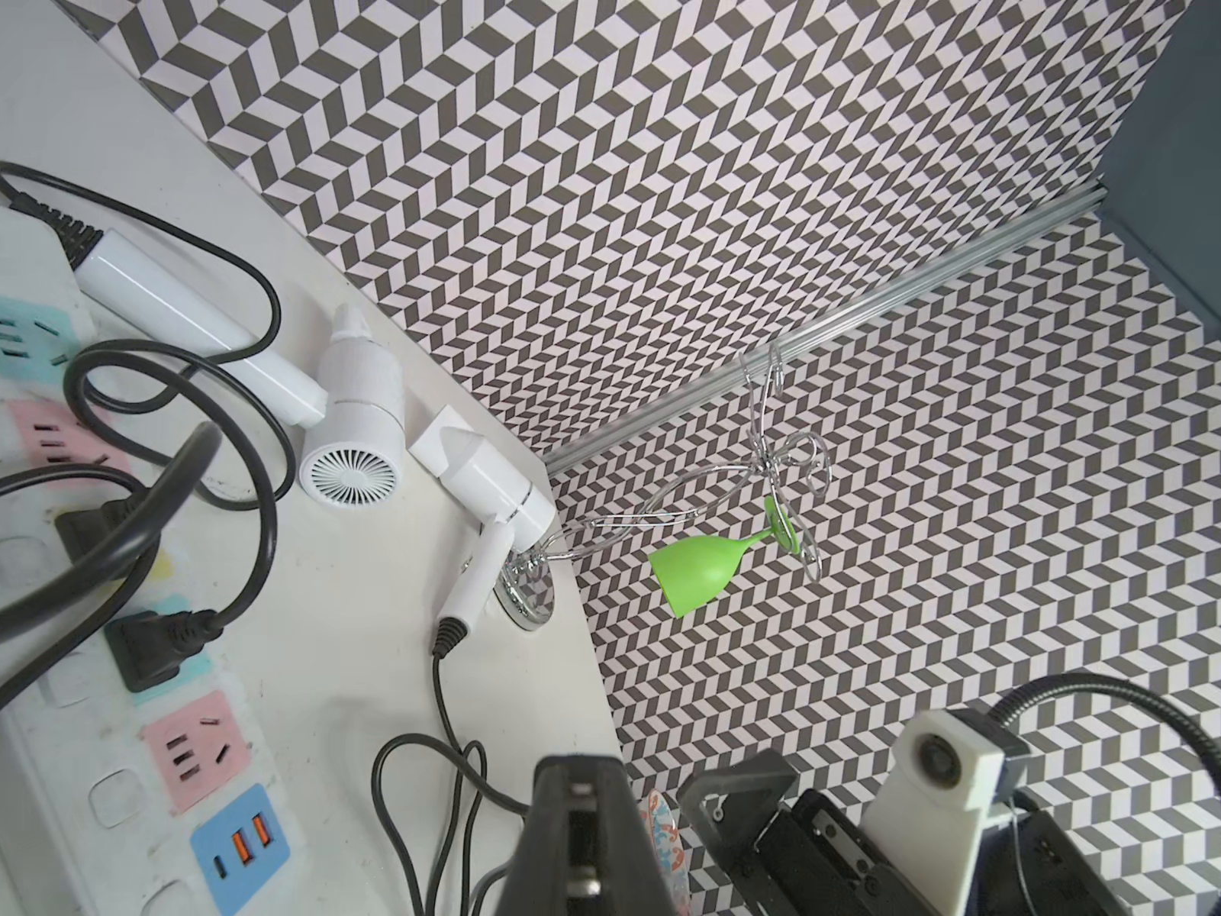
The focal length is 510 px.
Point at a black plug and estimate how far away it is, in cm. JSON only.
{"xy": [152, 640], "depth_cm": 20.0}
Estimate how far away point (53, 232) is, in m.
0.240
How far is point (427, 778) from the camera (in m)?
0.372
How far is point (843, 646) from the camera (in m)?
0.756
